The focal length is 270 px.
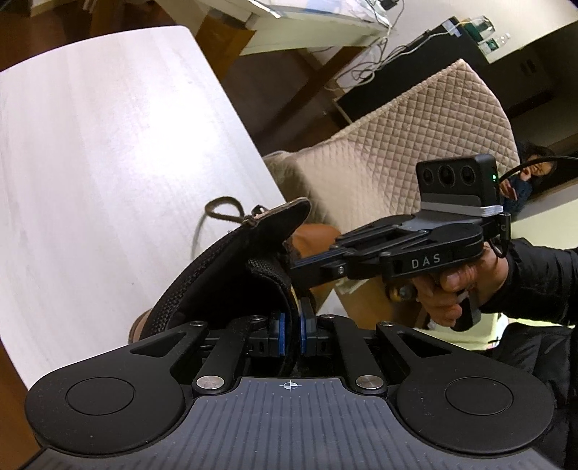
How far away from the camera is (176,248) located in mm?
253

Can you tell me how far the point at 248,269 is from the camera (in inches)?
4.51

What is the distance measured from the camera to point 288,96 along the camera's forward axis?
140.3cm

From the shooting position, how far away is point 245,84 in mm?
1232

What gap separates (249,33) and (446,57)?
1.076 meters

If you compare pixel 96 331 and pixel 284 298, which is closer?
pixel 284 298

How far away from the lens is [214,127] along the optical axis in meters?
0.309

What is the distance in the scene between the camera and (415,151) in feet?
2.654

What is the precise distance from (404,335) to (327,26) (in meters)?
0.747

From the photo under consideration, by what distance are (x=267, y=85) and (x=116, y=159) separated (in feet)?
4.387

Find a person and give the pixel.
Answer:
[535,174]

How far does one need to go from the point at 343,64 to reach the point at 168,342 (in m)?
1.418

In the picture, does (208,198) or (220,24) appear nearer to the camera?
(208,198)

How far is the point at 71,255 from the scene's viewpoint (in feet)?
0.611

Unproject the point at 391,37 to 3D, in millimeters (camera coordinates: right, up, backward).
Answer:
(491, 999, -994)

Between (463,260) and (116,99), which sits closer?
(463,260)

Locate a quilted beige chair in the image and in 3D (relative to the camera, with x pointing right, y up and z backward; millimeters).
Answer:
(397, 145), at (360, 319, -830)

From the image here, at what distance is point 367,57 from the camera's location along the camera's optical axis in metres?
1.113

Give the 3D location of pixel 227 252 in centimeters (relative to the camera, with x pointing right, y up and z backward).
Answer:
(-2.7, -0.5, -11.0)
